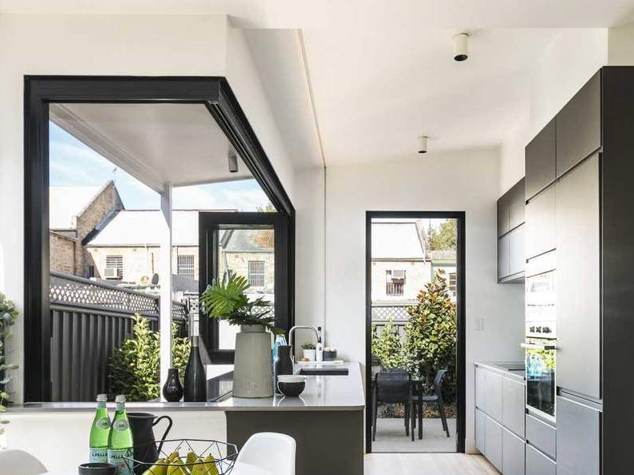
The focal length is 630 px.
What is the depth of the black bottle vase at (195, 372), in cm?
289.8
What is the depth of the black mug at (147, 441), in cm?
214.8
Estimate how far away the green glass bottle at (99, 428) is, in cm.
198.9
